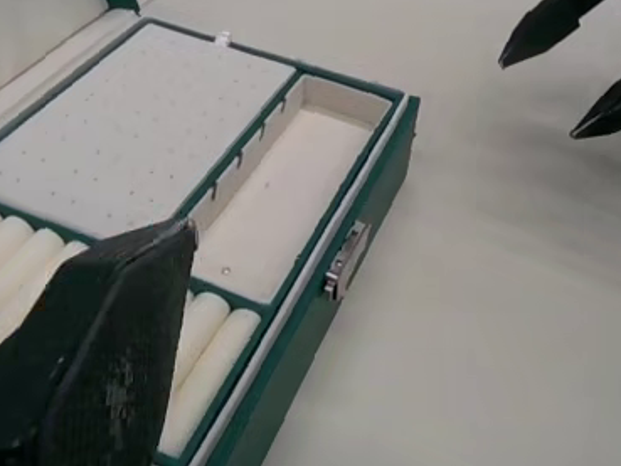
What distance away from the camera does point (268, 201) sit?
301 millimetres

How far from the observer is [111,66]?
1.118 ft

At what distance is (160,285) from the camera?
0.288 feet

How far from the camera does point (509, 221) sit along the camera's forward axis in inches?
14.05

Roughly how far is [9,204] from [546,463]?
243 millimetres

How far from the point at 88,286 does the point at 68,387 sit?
0.014 m

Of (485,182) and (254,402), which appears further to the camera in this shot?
(485,182)

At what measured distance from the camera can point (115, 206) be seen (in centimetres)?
27.8

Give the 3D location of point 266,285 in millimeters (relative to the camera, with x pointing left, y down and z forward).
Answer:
(16, 20, 264)

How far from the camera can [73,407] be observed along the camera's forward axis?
6.4cm

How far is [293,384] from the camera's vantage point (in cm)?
27.8

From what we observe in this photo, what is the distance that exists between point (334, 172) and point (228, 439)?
0.139 m

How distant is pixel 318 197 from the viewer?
0.302 meters

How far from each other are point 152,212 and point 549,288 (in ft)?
0.637

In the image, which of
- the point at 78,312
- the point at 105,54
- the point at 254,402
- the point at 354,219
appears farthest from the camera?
the point at 105,54

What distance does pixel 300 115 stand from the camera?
0.345 m

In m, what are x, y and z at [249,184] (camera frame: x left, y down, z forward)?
(0.027, -0.023, 0.309)

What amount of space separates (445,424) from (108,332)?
0.234 m

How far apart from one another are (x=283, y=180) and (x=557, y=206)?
0.161 m

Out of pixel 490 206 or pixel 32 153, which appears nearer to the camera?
pixel 32 153

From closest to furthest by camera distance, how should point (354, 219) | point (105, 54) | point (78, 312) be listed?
point (78, 312), point (354, 219), point (105, 54)

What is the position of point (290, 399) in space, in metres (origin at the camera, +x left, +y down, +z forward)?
(0.008, 0.068, 0.281)
